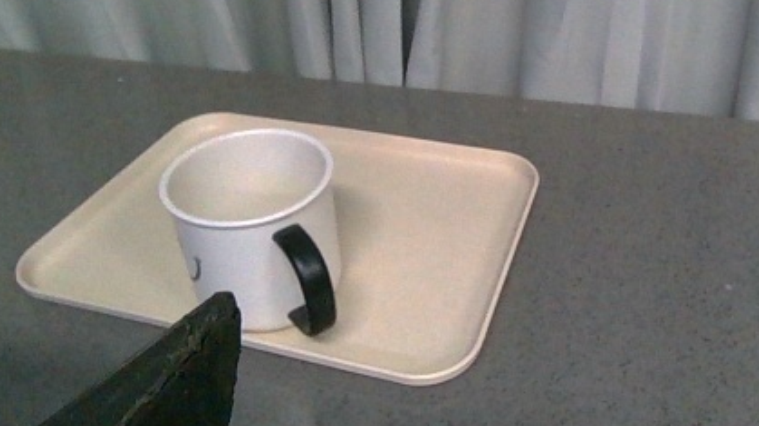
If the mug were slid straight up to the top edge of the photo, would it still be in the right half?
No
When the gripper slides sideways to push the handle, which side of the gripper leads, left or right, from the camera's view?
Left
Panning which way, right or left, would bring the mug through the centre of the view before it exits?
Left
